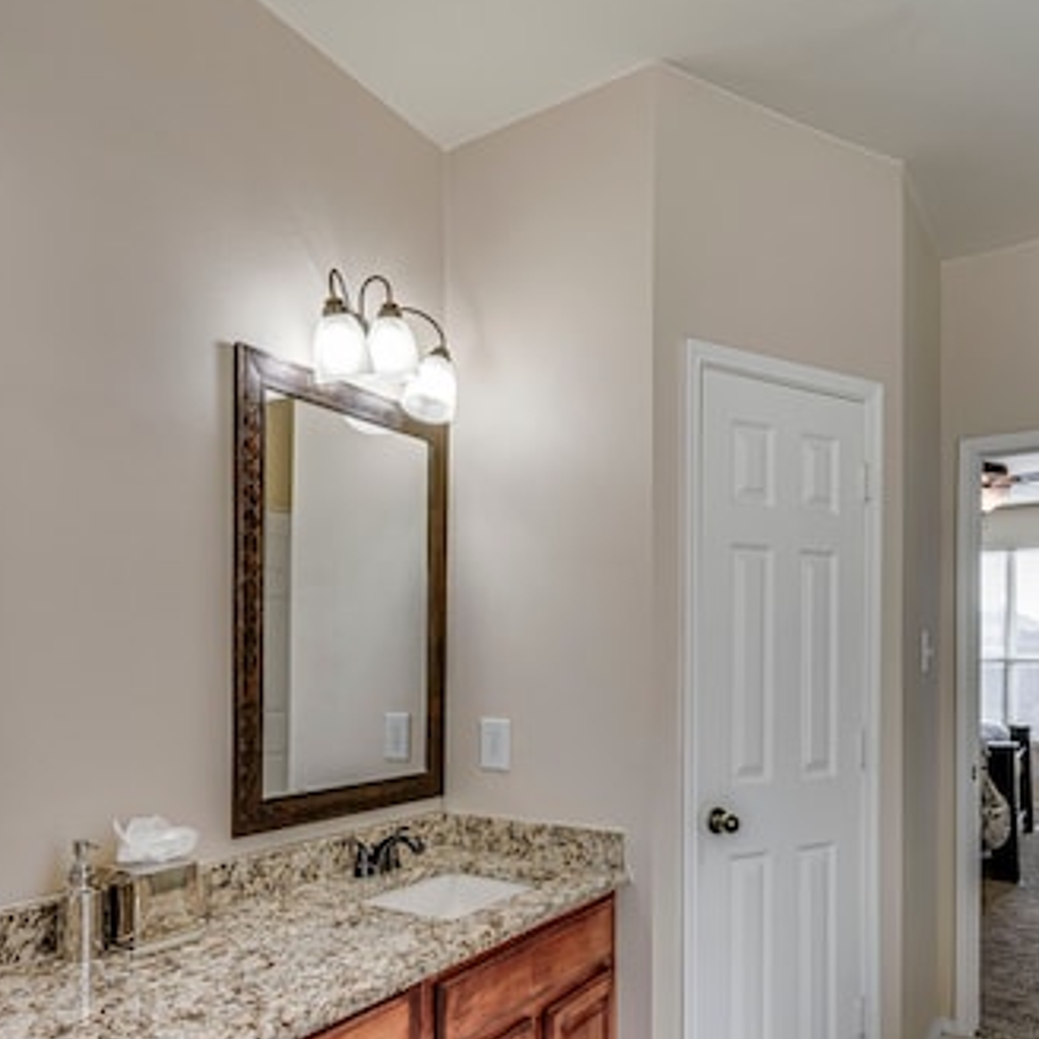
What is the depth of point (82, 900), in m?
1.542
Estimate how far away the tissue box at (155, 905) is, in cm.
166.4
